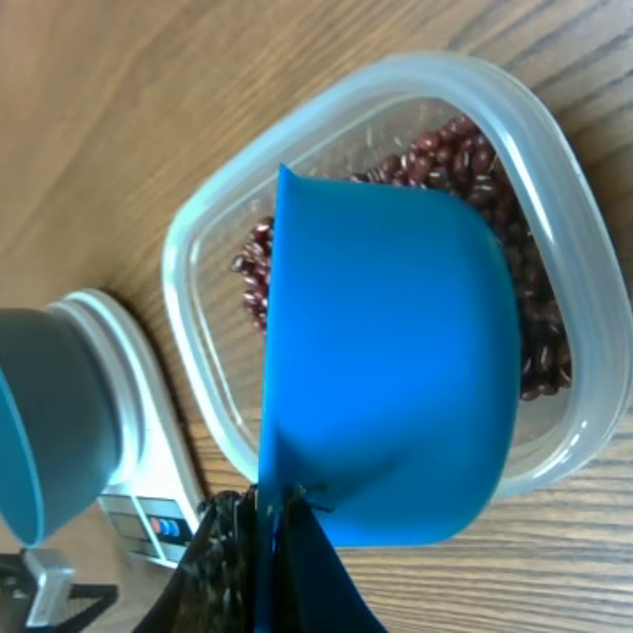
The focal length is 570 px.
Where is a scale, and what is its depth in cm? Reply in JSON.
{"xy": [148, 500], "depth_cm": 41.9}
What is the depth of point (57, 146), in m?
0.44
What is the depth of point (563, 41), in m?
0.17
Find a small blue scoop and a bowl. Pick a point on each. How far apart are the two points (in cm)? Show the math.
Small blue scoop: at (391, 359), depth ≈ 10.3 cm
Bowl: at (27, 385), depth ≈ 32.9 cm
Gap across the image ≈ 16.7 cm
Depth gap = 32.9 - 10.3 = 22.6 cm
Total distance = √(gap across the image² + depth gap²) = √(16.7² + 22.6²) = 28.1 cm
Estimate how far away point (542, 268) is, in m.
0.16
